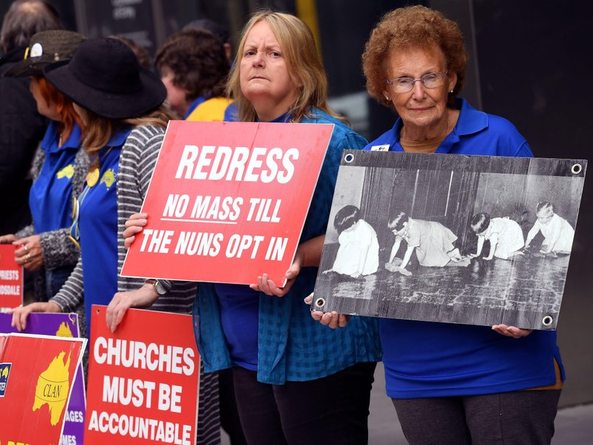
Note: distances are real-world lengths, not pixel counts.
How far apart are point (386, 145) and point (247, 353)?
3.21ft

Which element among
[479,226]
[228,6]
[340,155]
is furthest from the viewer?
[228,6]

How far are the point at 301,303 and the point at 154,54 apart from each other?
34.6ft

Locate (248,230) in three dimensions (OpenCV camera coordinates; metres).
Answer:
(-0.15, 0.03, 5.96)

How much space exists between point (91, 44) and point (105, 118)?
35 cm

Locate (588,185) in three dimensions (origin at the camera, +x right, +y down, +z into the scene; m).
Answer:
(1.49, -0.19, 9.62)

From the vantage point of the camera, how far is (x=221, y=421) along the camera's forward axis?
798 centimetres

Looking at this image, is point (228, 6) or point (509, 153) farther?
point (228, 6)

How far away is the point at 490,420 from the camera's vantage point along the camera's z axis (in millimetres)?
5148

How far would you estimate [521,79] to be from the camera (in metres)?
9.62

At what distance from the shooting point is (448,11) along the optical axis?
378 inches

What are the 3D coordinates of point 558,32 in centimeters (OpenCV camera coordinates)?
(133, -96, 950)

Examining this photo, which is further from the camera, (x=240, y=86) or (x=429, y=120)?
(x=240, y=86)

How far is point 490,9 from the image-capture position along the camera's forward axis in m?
9.50

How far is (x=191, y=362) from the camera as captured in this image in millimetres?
6829

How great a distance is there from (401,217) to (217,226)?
99 cm

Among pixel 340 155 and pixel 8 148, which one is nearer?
pixel 340 155

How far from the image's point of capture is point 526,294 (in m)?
4.89

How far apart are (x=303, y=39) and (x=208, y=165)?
0.53m

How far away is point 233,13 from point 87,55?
807 cm

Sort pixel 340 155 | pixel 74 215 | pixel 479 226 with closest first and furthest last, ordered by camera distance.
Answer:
pixel 479 226 < pixel 340 155 < pixel 74 215

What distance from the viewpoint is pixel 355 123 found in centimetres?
1277

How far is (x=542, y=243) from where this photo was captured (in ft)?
16.1
